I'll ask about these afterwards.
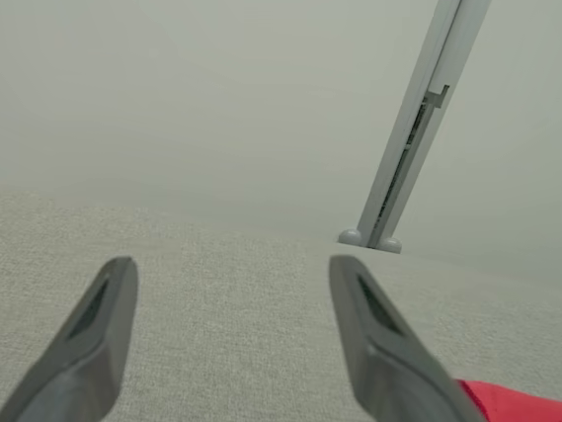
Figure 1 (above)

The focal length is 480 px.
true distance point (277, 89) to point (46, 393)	0.716 m
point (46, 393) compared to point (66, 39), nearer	point (46, 393)
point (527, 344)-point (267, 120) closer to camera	point (527, 344)
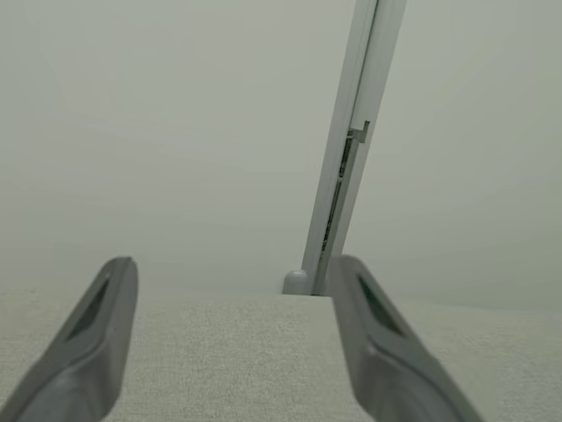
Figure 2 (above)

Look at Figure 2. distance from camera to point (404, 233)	0.851 m
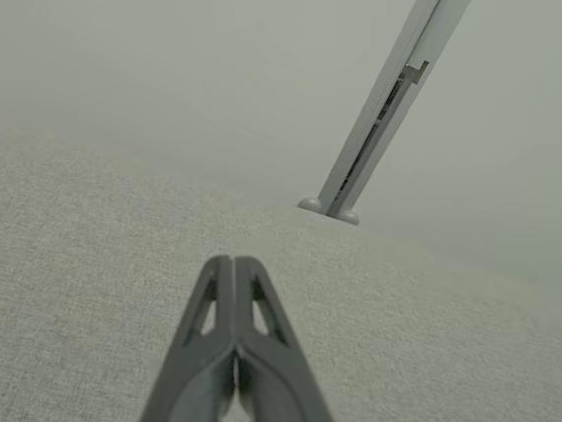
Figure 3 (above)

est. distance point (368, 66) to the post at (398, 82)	0.057 m
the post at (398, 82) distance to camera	0.766 m
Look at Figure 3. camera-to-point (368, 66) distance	0.744 m
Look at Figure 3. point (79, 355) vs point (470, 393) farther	point (470, 393)
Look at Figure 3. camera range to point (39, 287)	0.241 m
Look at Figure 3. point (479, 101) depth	0.781 m
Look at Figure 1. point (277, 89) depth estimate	0.750 m
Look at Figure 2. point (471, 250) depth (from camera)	0.886 m
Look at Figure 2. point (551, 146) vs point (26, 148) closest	point (26, 148)
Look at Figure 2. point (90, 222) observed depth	0.743 m
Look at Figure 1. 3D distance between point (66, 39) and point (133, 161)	0.205 m
